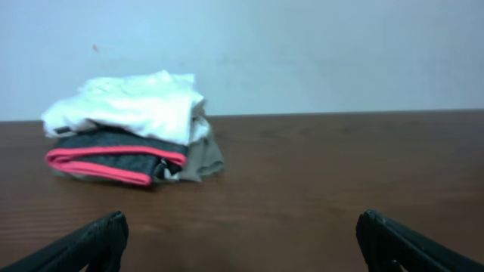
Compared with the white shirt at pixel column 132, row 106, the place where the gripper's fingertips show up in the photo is lower.
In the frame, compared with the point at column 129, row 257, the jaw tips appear higher.
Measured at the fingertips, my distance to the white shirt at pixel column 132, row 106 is 30.7 centimeters.
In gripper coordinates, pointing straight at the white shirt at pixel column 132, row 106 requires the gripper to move down.
